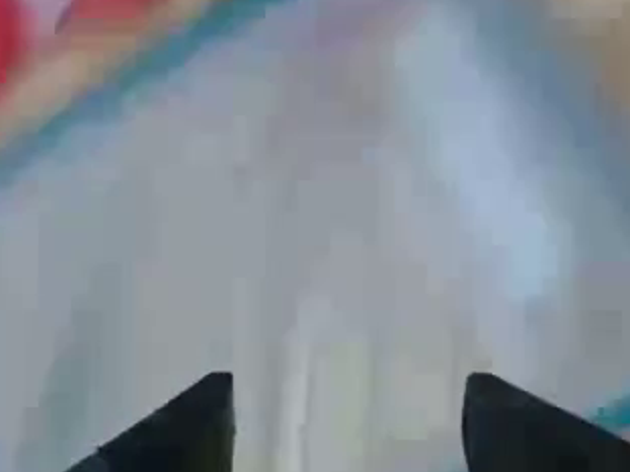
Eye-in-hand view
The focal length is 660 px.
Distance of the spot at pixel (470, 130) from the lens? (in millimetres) The depth of the spot at pixel (470, 130) is 270 mm.
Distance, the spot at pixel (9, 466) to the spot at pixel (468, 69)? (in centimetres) The distance of the spot at pixel (9, 466) from the spot at pixel (468, 69) is about 26.5 cm.
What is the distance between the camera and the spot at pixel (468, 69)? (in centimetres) From where the picture was taken, the spot at pixel (468, 69) is about 27.8 cm away.
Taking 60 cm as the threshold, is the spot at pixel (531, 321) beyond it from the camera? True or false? false
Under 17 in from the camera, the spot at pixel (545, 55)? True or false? true
